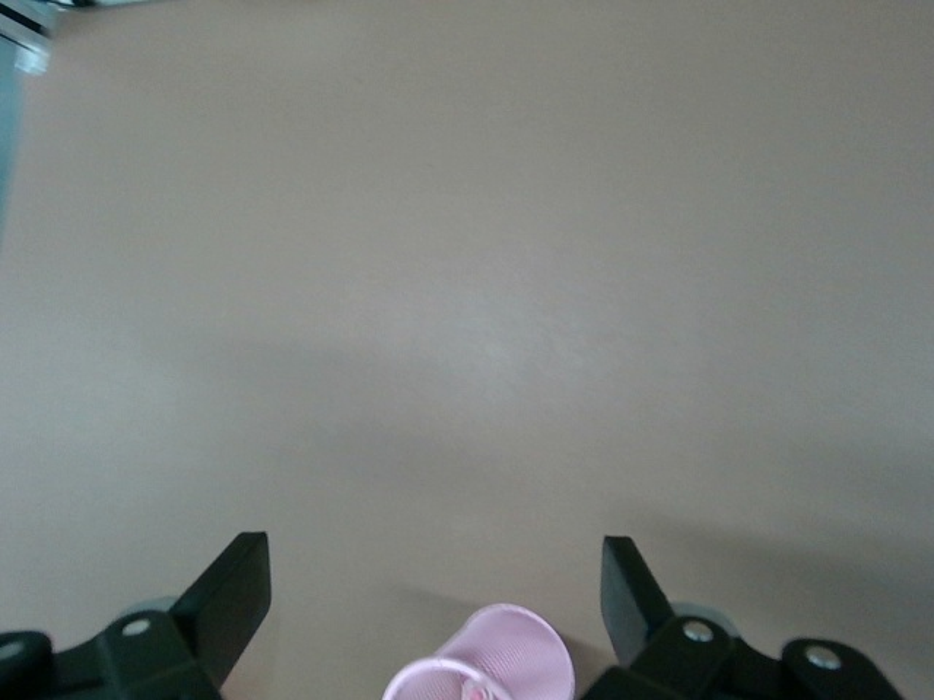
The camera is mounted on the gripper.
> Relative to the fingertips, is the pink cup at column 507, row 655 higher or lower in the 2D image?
lower
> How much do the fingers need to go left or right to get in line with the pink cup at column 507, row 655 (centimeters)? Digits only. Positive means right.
3.0
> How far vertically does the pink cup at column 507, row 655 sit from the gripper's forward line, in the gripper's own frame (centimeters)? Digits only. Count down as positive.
12.1
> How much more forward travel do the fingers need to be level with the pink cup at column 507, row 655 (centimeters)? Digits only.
14.5
